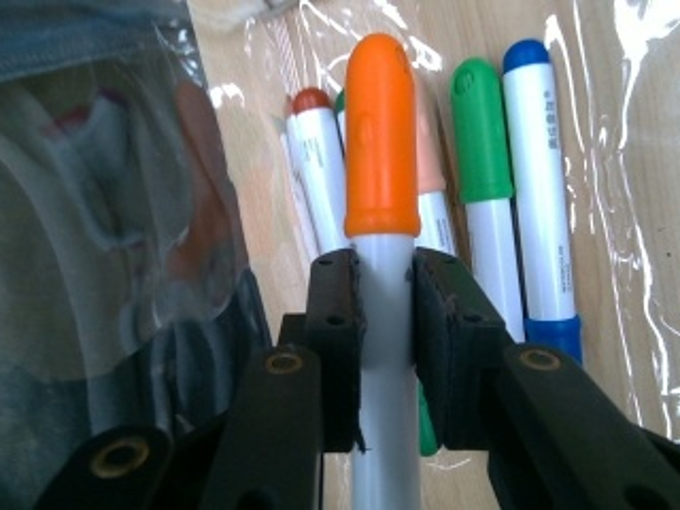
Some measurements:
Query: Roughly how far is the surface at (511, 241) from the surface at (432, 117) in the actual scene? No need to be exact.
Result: approx. 0.05 m
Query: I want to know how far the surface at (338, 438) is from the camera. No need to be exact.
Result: approx. 0.08 m
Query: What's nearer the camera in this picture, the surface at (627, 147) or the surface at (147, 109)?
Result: the surface at (627, 147)
